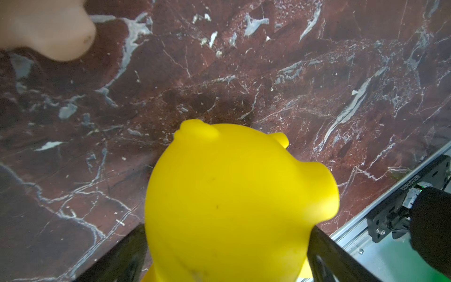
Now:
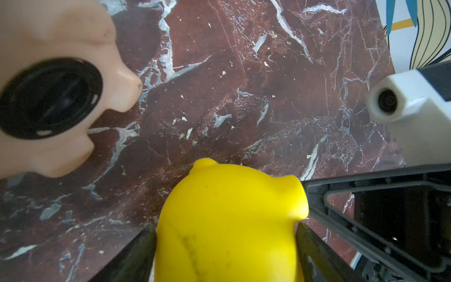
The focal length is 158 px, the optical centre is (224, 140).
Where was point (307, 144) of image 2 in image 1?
[357, 76]
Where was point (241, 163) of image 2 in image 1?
[271, 89]
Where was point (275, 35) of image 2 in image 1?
out of view
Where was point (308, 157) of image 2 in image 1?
[353, 93]
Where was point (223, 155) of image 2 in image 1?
[252, 75]
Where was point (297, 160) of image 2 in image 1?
[338, 95]
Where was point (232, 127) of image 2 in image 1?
[268, 38]
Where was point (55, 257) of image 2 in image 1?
[82, 156]
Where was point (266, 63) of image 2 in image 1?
out of view
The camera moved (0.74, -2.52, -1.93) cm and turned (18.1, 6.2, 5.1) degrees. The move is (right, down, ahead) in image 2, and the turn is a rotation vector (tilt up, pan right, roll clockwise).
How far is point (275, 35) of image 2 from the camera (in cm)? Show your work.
Match in image 1: out of view, so can't triangulate
Depth ≈ 22.0 cm
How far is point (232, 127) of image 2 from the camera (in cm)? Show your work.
Match in image 1: (268, 38)
Lens distortion: small, but non-square pixels can throw off triangulation
Depth ≈ 18.6 cm
